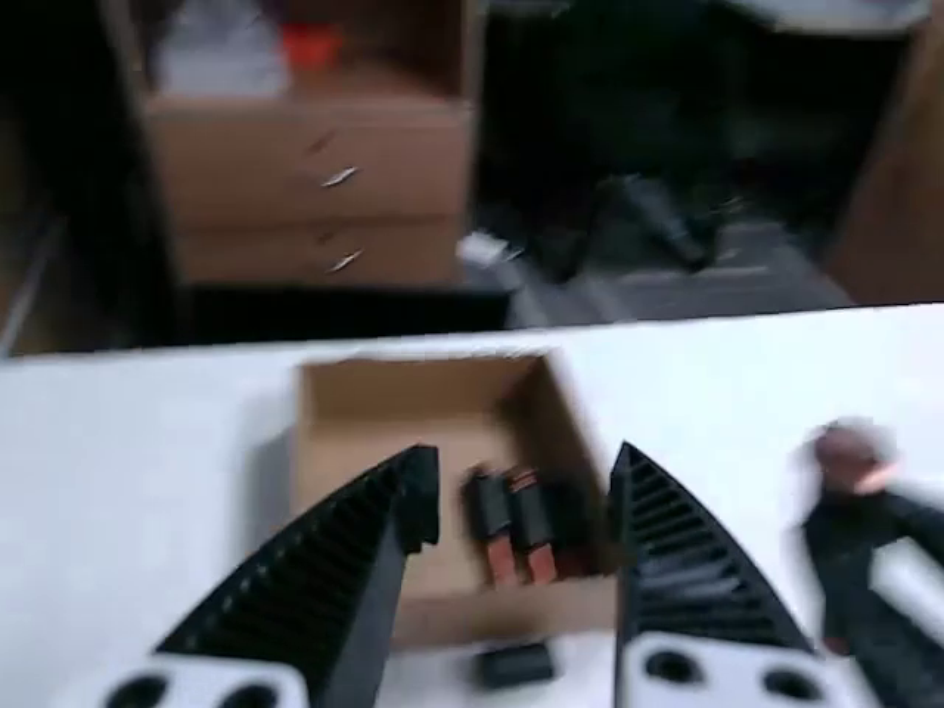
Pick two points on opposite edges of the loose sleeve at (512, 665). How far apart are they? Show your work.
Real size: about 3.6 cm
Opposite edges: (474, 672), (552, 659)
Apparent size = sqrt((552 - 474)^2 + (672 - 659)^2) = 79 px
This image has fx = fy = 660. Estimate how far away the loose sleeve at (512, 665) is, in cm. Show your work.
Depth = focal length * real size / apparent size = 660 * 3.6 / 79 = 30.1 cm
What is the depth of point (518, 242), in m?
2.07
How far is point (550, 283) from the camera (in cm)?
191.0
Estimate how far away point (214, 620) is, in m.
0.09
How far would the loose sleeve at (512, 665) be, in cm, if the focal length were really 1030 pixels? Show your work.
Depth = focal length * real size / apparent size = 1030 * 3.6 / 79 = 46.9 cm
